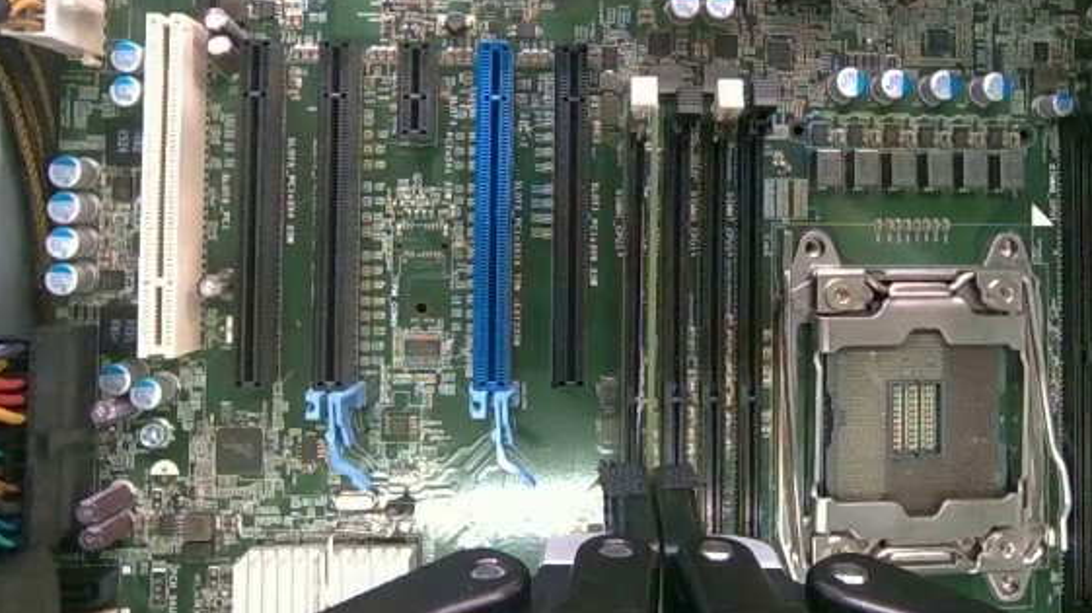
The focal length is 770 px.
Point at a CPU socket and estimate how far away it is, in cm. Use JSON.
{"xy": [917, 438], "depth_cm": 21.1}
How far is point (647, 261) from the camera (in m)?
0.208
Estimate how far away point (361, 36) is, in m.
0.207
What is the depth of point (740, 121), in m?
0.204
